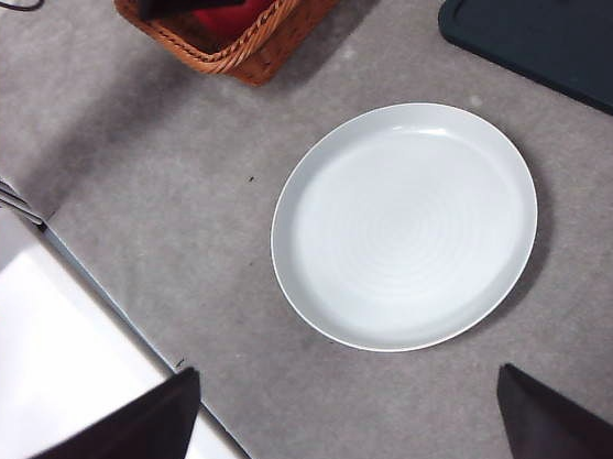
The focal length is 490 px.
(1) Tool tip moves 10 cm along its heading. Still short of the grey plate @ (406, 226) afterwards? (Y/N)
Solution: Y.
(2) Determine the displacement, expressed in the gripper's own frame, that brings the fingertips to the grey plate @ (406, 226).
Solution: Right by 4.1 cm / down by 3.1 cm / forward by 23.5 cm.
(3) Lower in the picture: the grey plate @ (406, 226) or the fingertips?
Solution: The fingertips.
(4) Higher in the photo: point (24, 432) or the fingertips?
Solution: The fingertips.
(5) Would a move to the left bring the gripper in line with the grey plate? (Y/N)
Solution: N.
